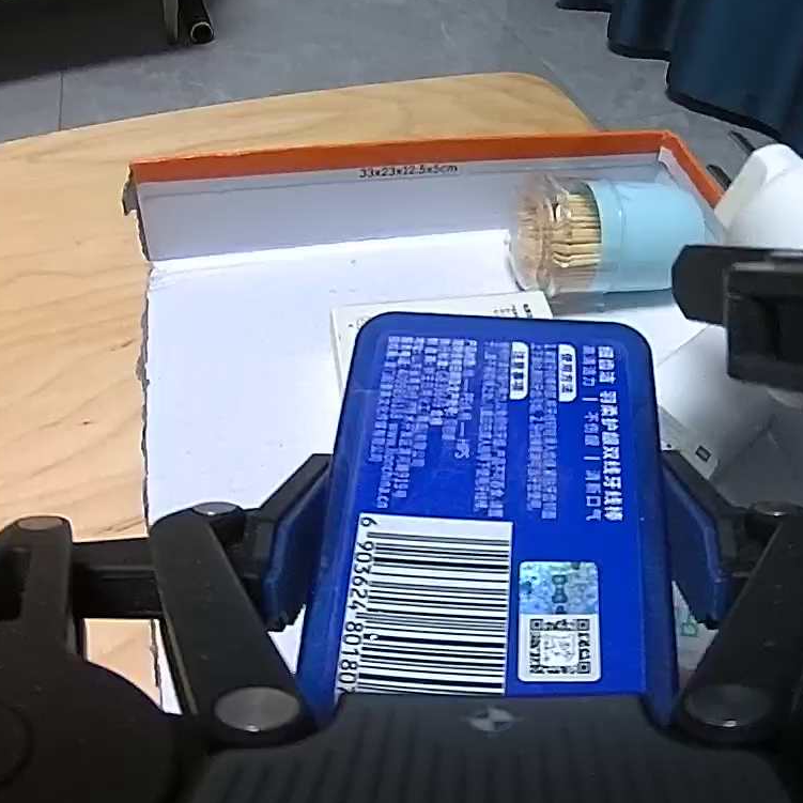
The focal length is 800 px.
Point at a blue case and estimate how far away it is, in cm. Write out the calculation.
Location: (491, 530)
Edges: (326, 515), (661, 514)
Size in pixels = √((661 - 326)² + (515 - 514)²) = 335 px
Real size ≈ 5.1 cm
Depth = focal length · real size / size in pixels = 800 · 5.1 / 335 = 12.2 cm
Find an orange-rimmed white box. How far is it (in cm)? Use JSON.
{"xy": [260, 246], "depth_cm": 29.8}
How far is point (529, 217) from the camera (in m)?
0.294
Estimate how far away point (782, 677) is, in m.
0.064
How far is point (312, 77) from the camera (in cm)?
111.1
